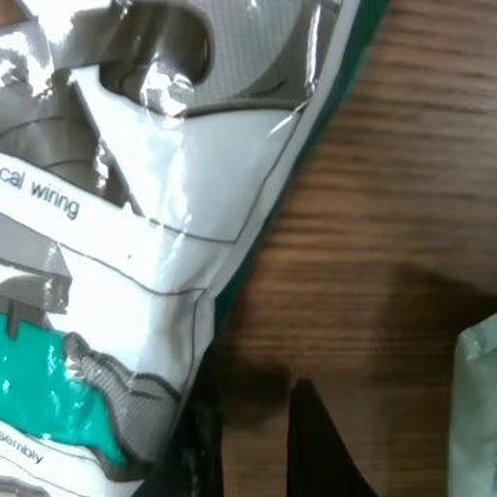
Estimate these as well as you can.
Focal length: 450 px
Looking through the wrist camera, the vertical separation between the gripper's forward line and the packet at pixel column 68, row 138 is 6 cm up.
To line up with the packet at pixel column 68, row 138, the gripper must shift left.
